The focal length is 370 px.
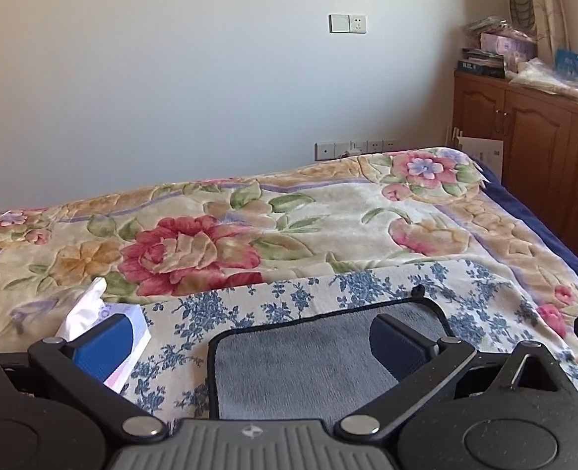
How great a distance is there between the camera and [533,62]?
3.951ft

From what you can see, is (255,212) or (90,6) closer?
(255,212)

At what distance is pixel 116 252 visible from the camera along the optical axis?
677mm

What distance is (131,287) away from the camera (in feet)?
1.92

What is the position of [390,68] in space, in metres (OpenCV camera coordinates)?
(0.495, -0.784, 1.585)

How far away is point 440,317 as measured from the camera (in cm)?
45.4

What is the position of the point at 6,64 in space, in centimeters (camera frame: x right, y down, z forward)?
(-126.0, -78.5, 117.5)

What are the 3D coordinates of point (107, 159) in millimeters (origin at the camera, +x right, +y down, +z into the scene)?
(-826, -351, 1527)

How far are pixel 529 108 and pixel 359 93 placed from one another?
788 mm

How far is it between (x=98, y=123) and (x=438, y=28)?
168.7 cm

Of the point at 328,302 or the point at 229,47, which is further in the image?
the point at 229,47

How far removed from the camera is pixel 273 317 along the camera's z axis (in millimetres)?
494

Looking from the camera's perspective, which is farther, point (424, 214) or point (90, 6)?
point (90, 6)

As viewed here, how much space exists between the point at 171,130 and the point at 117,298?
1.18m

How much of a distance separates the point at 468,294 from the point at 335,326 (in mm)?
214

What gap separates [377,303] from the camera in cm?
49.1

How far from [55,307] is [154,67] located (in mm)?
1216

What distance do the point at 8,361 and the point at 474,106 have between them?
1905 millimetres

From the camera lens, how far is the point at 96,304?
401mm

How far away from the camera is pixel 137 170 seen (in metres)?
1.59

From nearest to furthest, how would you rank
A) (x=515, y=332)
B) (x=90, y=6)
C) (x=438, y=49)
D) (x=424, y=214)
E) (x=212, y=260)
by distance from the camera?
(x=515, y=332)
(x=212, y=260)
(x=424, y=214)
(x=90, y=6)
(x=438, y=49)

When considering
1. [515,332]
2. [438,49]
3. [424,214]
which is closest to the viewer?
[515,332]

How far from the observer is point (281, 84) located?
153.7 cm
